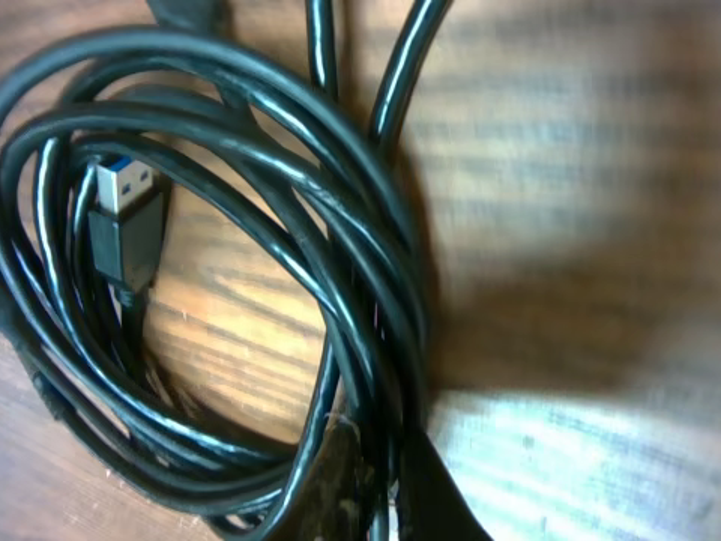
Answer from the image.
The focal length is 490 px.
Between point [570, 120] and point [314, 414], the nearer to the camera turns out to be point [570, 120].
Comparing how far point [5, 101] and point [328, 463] are from the camera, the nearer is point [328, 463].
The image puts point [340, 139] at a depth of 8.5 centimeters.
Point [162, 202] is at a depth of 12.1 centimeters.
The distance of point [570, 120] from point [314, 414] is about 7.5 centimeters.
